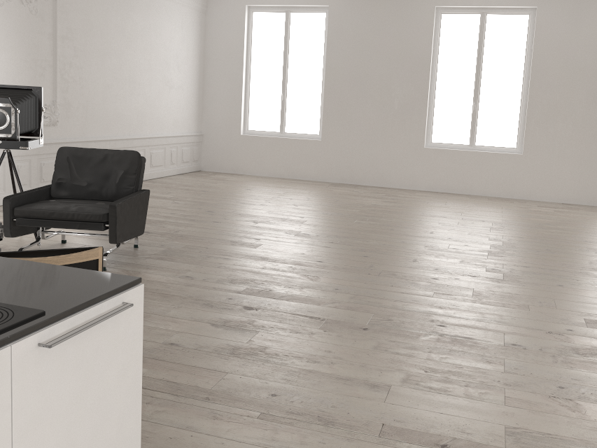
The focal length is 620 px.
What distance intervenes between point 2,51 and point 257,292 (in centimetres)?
516

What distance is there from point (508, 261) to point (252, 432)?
4293mm

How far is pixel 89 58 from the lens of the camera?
9309mm

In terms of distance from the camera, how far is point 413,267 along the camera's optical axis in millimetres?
5955

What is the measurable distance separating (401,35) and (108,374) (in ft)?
35.0

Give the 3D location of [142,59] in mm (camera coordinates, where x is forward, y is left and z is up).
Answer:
(10647, 2708, 2860)

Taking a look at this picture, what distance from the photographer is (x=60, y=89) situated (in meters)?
8.80

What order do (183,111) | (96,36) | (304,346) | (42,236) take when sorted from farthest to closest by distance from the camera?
(183,111), (96,36), (42,236), (304,346)

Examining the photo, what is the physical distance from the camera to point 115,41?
32.4ft

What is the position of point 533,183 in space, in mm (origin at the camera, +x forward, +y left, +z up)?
(11181, -4292, 747)

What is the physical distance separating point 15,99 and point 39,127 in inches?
15.5

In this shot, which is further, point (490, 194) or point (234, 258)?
point (490, 194)

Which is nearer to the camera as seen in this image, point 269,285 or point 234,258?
point 269,285

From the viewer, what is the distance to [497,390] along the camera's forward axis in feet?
11.1

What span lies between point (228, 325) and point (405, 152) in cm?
831

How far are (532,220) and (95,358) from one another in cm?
825

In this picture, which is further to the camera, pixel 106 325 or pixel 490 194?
pixel 490 194

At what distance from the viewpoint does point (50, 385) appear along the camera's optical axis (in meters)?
1.66

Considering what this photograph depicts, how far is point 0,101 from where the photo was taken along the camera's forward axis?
563 centimetres

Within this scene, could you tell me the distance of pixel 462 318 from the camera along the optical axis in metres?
4.55

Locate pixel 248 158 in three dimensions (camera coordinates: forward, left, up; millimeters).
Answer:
(12847, 1034, 1365)

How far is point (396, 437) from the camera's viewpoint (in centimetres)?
287

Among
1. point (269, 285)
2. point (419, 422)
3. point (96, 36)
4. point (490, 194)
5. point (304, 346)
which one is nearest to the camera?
point (419, 422)
